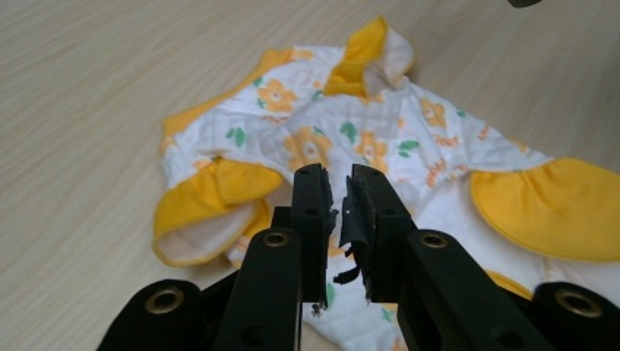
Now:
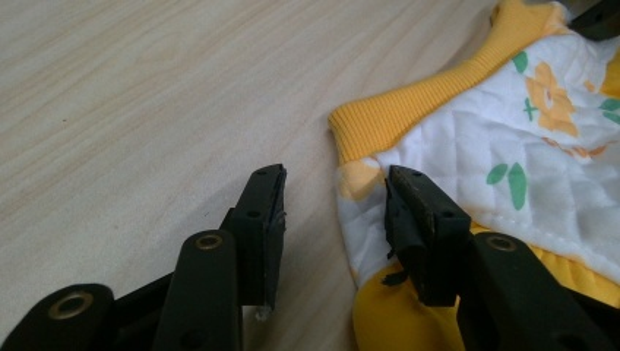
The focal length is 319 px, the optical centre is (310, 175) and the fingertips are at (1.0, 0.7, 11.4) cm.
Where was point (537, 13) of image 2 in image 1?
[280, 55]
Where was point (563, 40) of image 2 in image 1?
[290, 65]
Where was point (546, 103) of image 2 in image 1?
[272, 98]
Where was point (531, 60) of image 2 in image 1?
[265, 79]
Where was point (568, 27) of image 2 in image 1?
[310, 56]
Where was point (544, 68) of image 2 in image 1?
[274, 81]
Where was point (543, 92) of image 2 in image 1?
[270, 94]
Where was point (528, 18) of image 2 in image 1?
[275, 58]
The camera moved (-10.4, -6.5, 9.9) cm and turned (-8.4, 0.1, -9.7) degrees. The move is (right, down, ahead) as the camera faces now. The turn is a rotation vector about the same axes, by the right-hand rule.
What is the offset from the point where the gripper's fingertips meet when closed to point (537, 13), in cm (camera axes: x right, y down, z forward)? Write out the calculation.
Match in image 1: (280, 55)
Lens distortion: small
With the camera's turn undone = (280, 55) rotated by (8.4, -0.1, 9.7) degrees = (304, -5)
Disparity in x = 304 - 537 = -233 px
Pixels from centre = 304 - 310 = -6 px
Depth = (focal length × move right - pixels from centre × move ahead) / disparity = (319 × (-10.4) - (-6) × 9.9) / (-233) = (-3317.6 - (-59.4)) / (-233) = -3258.2 / (-233) = 14.0 cm
Right of the camera ≈ 10.1 cm
Down from the camera ≈ -7.2 cm
From the fingertips = (right, down, depth) - fingertips = (10.1, -7.2, 14.0) - (1.0, 0.7, 11.4) = (9.1, -7.9, 2.6) cm
If I closed now, would that point be between the fingertips? no
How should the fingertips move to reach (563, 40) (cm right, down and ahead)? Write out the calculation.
Match in image 1: (290, 65)
Lens distortion: small
With the camera's turn undone = (290, 65) rotated by (8.4, -0.1, 9.7) degrees = (312, 8)
Disparity in x = 312 - 563 = -251 px
Pixels from centre = 312 - 310 = 2 px
Depth = (focal length × move right - pixels from centre × move ahead) / disparity = (319 × (-10.4) - 2 × 9.9) / (-251) = (-3317.6 - 19.8) / (-251) = -3337.4 / (-251) = 13.3 cm
Right of the camera ≈ 10.7 cm
Down from the camera ≈ -5.7 cm
From the fingertips = (right, down, depth) - fingertips = (10.7, -5.7, 13.3) - (1.0, 0.7, 11.4) = (9.7, -6.4, 1.9) cm
If I closed now, would that point be between the fingertips? no
